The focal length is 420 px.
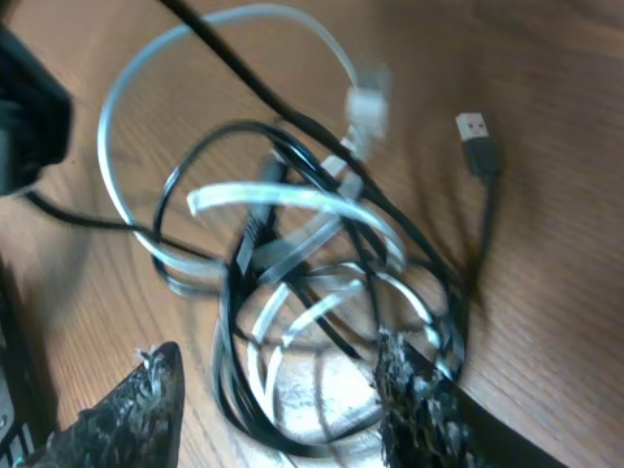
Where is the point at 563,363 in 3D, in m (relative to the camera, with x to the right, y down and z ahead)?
(0.093, 0.048, 0.167)

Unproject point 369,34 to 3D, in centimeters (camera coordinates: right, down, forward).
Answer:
(3.4, -11.9, 25.4)

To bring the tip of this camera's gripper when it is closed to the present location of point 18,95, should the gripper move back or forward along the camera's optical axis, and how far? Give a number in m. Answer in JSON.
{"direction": "back", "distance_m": 0.026}

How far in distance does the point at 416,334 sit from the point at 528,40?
146 millimetres

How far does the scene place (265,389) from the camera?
225mm

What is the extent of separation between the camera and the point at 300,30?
0.936 feet

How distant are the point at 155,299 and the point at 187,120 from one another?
0.141 meters

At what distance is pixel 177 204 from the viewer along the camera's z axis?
11.90 inches

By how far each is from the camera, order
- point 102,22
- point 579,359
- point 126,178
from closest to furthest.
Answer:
point 579,359, point 126,178, point 102,22

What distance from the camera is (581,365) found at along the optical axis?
0.164 metres

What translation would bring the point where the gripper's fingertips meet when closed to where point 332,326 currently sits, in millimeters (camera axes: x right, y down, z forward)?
(20, 13, 122)

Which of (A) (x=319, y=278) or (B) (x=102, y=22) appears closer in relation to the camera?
(A) (x=319, y=278)

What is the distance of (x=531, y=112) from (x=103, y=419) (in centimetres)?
20.4

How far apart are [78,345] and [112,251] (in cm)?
7.9

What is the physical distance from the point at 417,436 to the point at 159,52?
1.278 ft

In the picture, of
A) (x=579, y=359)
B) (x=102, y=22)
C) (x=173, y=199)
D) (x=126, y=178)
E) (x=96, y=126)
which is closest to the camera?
(x=579, y=359)

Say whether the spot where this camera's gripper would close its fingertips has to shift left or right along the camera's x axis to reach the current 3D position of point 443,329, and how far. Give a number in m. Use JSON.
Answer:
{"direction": "right", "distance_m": 0.067}

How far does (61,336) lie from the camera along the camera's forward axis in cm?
33.4

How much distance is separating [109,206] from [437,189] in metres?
0.272

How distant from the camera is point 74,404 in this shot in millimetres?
302

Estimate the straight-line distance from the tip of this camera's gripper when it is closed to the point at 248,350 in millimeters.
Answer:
149

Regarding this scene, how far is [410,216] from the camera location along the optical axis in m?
0.211

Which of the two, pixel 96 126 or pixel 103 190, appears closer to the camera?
pixel 103 190

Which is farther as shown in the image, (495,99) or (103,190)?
(103,190)

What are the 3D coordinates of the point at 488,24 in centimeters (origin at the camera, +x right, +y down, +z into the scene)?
(8.7, -10.5, 21.9)

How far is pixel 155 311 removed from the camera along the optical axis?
28.4cm

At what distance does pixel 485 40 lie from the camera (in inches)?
8.53
